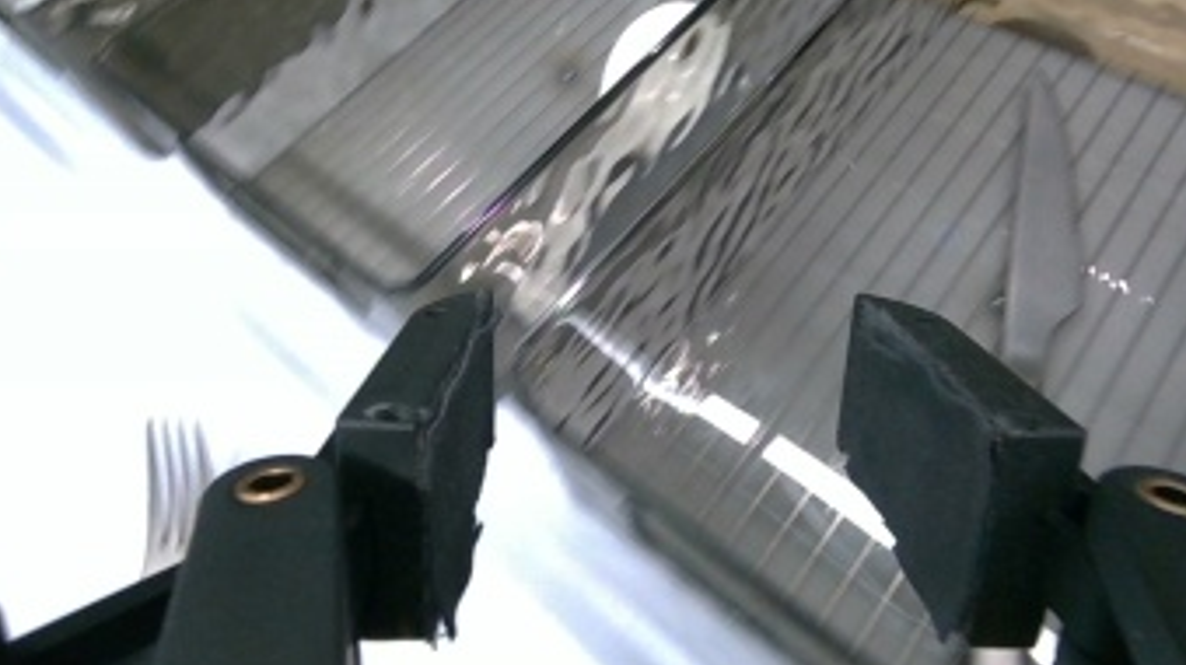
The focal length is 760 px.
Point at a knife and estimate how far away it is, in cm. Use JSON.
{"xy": [1047, 222], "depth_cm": 24.7}
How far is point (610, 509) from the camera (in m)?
0.22
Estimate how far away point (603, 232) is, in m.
0.24
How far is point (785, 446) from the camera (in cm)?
22.2
